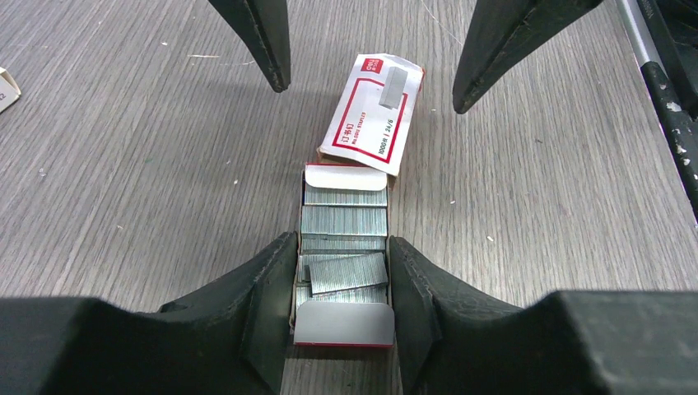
pixel (x=511, y=49) → pixel (x=413, y=99) length (m): 0.06
pixel (x=435, y=327) → pixel (x=577, y=183) length (m): 0.15
pixel (x=259, y=88) → pixel (x=526, y=76) length (m): 0.16
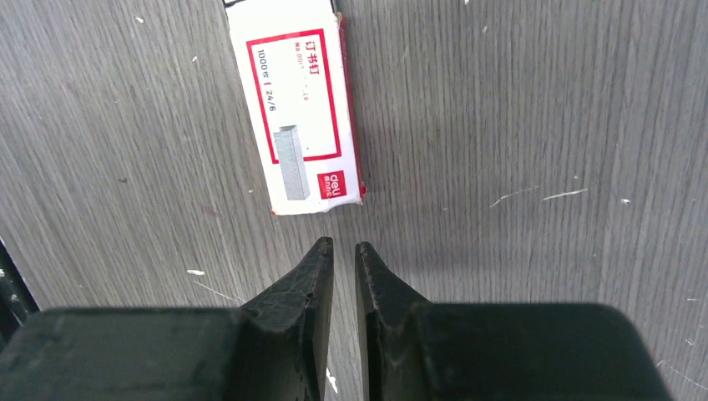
pixel (x=334, y=229) → pixel (x=548, y=245) length (m): 0.09
pixel (x=438, y=59) → pixel (x=643, y=247) length (m): 0.12
pixel (x=478, y=88) → pixel (x=280, y=312) length (m): 0.11
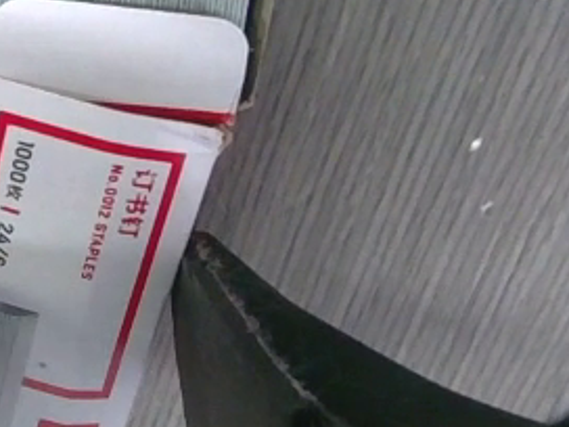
pixel (x=434, y=95) → pixel (x=44, y=352) length (m): 0.07
pixel (x=400, y=9) → pixel (x=231, y=419) length (m): 0.07
pixel (x=354, y=346) → pixel (x=519, y=365) length (m): 0.08
